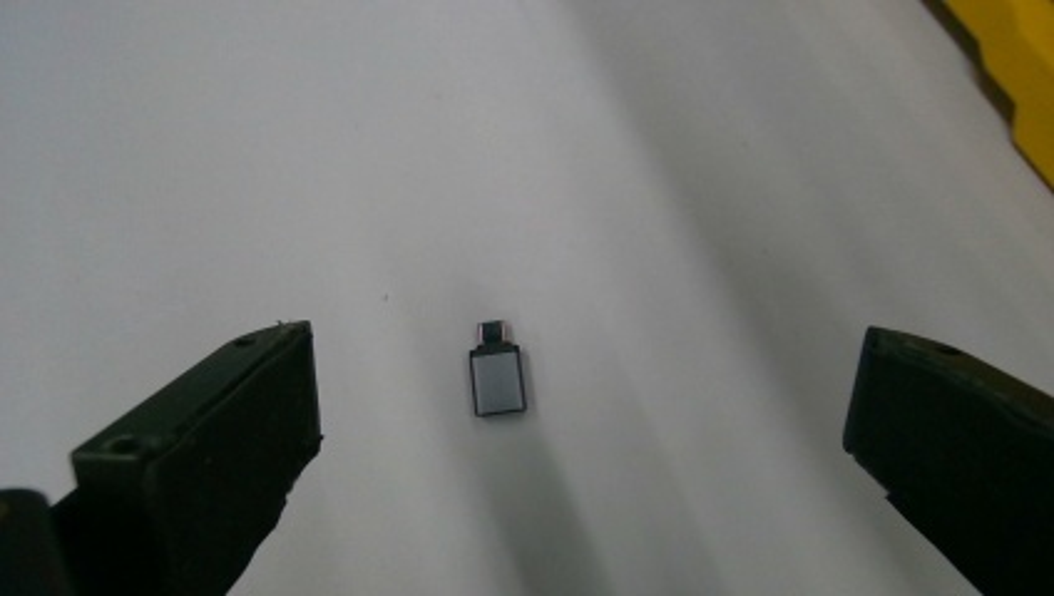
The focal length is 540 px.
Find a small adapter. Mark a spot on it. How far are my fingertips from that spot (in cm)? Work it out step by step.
Where the fingertips would meet: at (568, 329), depth ≈ 11.2 cm
Small adapter: at (495, 366), depth ≈ 15.2 cm
Ahead = object depth − fingertip depth = 15.2 − 11.2 = 4.0 cm
Right of the fingertips ≈ -1.7 cm
Down from the fingertips ≈ 1.3 cm
Total distance = √(ahead² + right² + down²) = √(4.0² + (-1.7)² + 1.3²) = 4.5 cm
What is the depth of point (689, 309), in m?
0.162
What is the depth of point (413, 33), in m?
0.193
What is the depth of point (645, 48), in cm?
19.0
